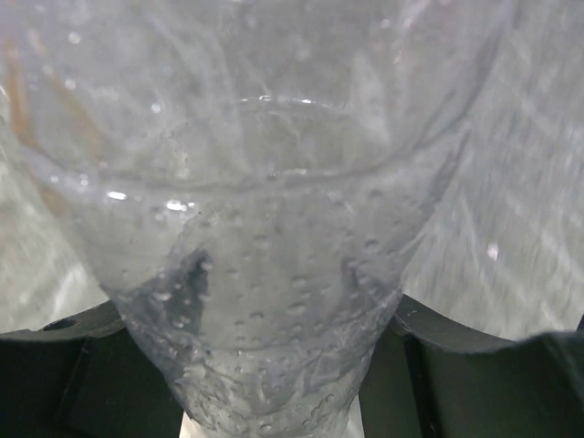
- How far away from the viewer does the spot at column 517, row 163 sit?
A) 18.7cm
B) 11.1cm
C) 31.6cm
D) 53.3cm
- C)
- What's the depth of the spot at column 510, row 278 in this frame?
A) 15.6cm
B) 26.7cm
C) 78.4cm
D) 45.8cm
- B)
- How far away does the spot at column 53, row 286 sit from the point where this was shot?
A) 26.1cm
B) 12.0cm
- A)
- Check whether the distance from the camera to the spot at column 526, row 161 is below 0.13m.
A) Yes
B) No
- B)
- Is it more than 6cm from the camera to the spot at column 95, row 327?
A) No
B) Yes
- B)
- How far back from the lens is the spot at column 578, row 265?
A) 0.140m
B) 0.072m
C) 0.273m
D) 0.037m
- C)
